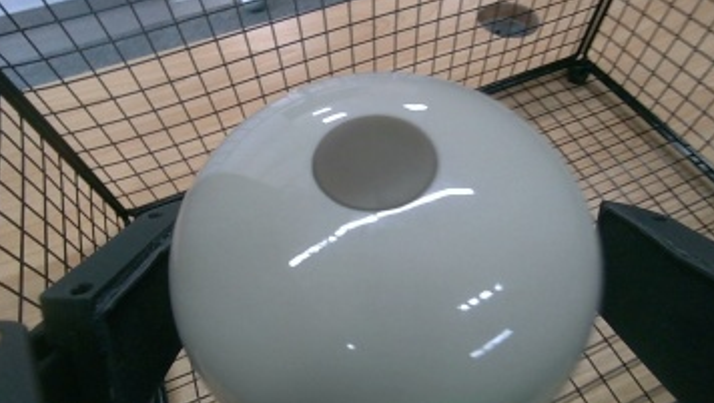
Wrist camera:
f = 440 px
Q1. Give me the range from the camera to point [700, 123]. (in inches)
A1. 11.0 inches

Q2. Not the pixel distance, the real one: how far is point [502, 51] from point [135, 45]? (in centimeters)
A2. 103.5 centimeters

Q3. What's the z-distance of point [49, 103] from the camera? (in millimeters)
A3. 319 millimeters

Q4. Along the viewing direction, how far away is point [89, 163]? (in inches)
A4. 11.2 inches

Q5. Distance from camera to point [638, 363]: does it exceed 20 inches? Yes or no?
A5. No

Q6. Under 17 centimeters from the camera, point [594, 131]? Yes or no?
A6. No

